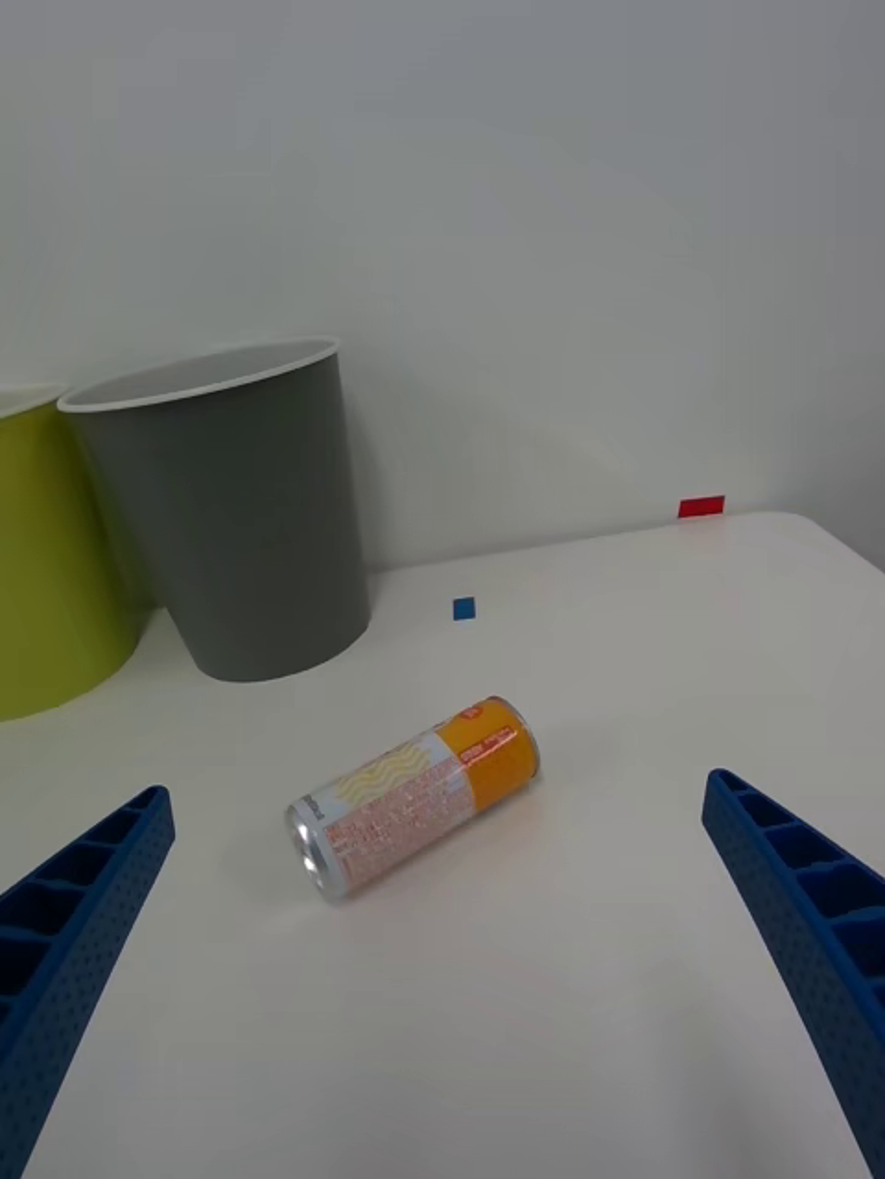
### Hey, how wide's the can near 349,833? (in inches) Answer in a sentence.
The estimated width of the can near 349,833 is 2.0 in.

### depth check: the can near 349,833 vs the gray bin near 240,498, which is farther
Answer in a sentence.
Looking at the can near 349,833 and the gray bin near 240,498, the one further back is the gray bin.

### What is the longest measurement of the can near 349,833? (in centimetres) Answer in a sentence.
The estimated length of the can near 349,833 is 13.5 cm.

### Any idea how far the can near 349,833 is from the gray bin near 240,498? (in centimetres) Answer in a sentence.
In the real scene, the can near 349,833 and the gray bin near 240,498 are separated by 24.9 cm, point to point.

